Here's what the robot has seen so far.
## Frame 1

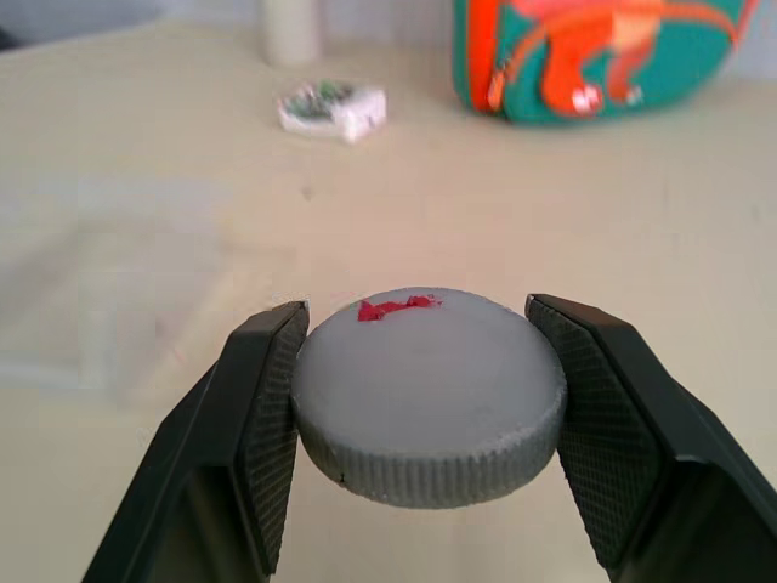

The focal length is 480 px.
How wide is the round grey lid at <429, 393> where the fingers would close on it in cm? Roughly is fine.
About 4 cm
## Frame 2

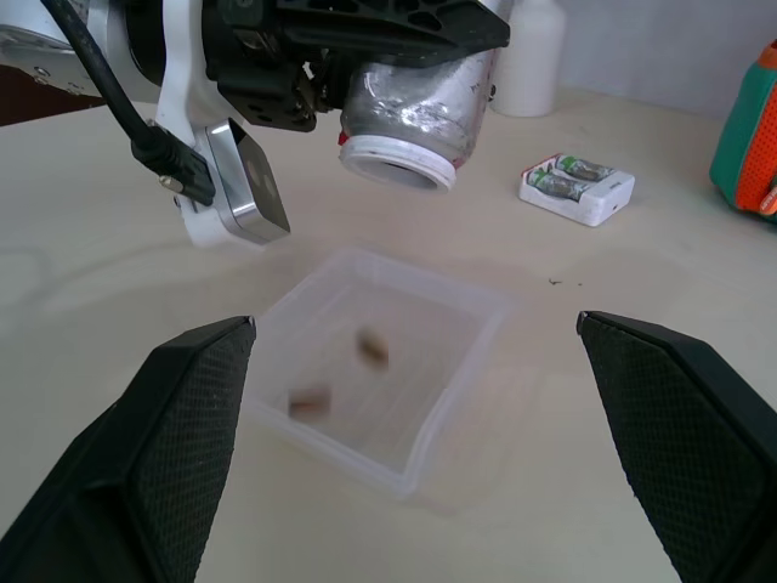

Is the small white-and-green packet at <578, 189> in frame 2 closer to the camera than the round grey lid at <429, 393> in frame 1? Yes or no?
No
